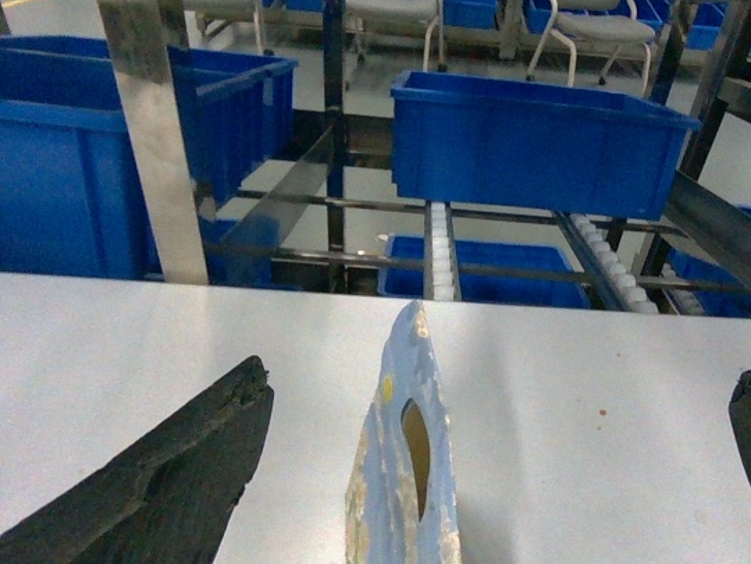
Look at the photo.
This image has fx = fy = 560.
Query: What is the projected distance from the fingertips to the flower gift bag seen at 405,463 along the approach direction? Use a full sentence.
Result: Along where the gripper points, the separation between its tips and the flower gift bag seen at 405,463 is 6.6 cm.
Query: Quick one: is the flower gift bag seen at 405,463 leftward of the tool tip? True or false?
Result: true
